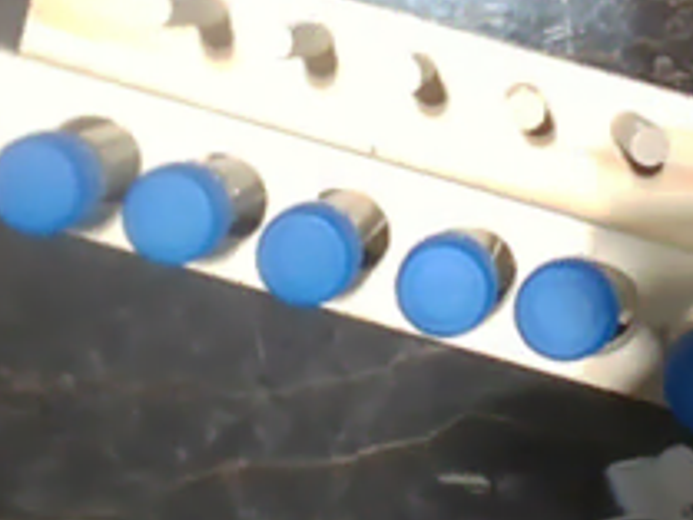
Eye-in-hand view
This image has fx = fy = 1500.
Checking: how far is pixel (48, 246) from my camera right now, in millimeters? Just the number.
427

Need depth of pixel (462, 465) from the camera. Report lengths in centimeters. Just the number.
42.5

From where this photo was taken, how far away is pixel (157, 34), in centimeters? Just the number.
40.5

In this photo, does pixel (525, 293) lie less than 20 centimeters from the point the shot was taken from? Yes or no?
no

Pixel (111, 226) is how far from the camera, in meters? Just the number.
0.339

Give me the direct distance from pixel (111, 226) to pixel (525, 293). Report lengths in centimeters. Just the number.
9.7

